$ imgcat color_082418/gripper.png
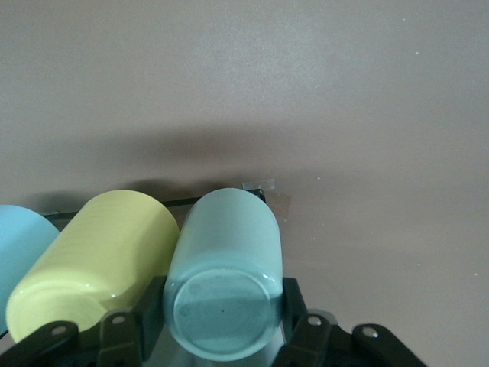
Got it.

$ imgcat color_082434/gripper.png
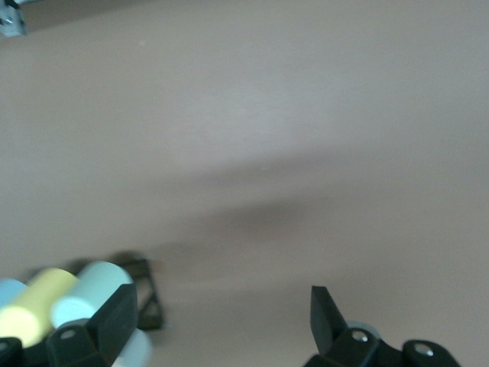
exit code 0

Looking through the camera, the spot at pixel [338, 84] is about 463 millimeters away.
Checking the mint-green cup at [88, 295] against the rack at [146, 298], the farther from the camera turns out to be the rack.
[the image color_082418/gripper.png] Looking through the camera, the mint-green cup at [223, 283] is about 135 millimeters away.
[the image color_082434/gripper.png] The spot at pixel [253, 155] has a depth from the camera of 484 millimeters.
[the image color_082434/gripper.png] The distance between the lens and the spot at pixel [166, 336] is 540 millimeters.
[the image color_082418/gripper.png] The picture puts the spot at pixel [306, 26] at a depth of 247 millimeters.
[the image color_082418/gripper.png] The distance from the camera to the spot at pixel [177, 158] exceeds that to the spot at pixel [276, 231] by 83 millimeters.
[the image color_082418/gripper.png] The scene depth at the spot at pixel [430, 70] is 261 millimeters.
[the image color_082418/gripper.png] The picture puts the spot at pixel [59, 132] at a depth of 263 millimeters.
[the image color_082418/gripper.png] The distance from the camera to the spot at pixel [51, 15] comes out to 237 millimeters.
